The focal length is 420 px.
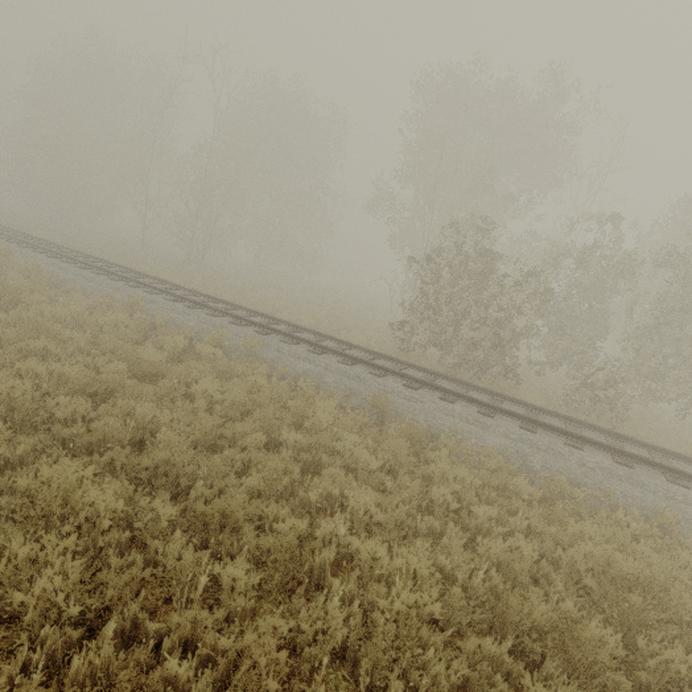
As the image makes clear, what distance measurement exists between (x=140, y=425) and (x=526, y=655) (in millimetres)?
5799

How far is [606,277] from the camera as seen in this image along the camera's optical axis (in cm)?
1511

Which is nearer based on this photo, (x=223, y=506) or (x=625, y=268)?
(x=223, y=506)

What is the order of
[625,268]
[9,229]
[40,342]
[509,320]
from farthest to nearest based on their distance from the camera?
[9,229] > [625,268] > [509,320] > [40,342]

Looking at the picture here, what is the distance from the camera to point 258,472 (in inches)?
243

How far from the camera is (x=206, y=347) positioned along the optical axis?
10348mm

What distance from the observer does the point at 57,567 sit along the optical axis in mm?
3485

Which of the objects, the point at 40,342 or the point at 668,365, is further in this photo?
the point at 668,365

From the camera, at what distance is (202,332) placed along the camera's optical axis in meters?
12.3

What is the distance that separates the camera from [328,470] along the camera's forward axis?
21.2 ft

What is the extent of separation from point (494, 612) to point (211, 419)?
4.71 metres

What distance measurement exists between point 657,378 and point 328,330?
12693 millimetres

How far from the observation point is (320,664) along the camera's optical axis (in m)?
3.70

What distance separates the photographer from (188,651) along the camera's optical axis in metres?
3.60

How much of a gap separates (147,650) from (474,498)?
189 inches

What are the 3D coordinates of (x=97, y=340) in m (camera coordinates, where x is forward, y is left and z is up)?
(10.48, 5.94, 0.14)

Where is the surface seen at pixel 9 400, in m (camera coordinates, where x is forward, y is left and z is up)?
(5.95, 4.50, -0.74)

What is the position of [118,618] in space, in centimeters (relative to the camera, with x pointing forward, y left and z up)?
(348, 180, -217)

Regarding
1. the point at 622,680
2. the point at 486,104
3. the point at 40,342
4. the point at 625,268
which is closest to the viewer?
the point at 622,680

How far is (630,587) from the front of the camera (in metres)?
5.10

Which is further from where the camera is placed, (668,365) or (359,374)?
(668,365)
